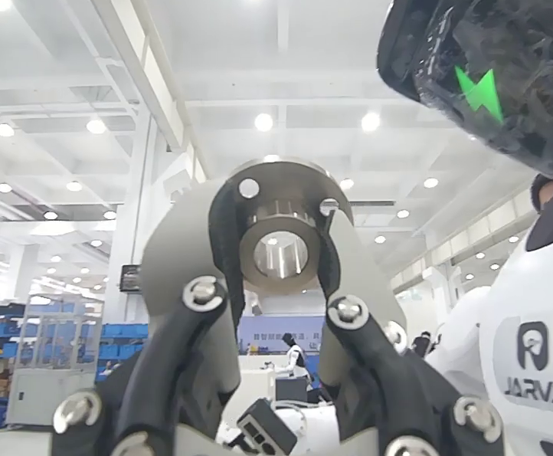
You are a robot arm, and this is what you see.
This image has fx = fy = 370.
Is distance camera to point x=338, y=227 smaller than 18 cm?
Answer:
Yes.
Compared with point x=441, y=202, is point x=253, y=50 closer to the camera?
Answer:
Yes.
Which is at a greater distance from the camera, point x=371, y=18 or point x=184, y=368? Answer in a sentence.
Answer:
Between point x=371, y=18 and point x=184, y=368, the one lying at greater depth is point x=371, y=18.
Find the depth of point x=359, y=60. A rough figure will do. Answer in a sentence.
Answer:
Point x=359, y=60 lies at roughly 539 cm from the camera.
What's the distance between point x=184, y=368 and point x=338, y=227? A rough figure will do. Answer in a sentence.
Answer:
Point x=184, y=368 and point x=338, y=227 sit about 6 cm from each other.
